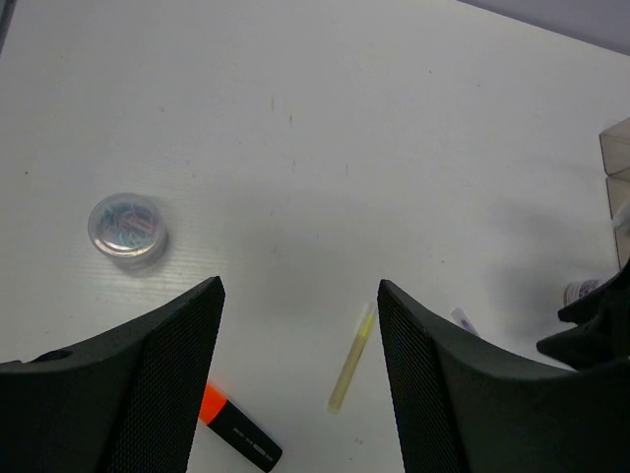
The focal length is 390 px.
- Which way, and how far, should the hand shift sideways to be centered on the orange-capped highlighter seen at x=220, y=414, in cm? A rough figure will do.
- 8 cm left
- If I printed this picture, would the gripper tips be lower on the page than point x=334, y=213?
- yes
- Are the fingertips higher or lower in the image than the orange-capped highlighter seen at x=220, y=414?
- higher
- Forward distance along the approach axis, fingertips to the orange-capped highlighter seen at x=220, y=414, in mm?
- 15 mm
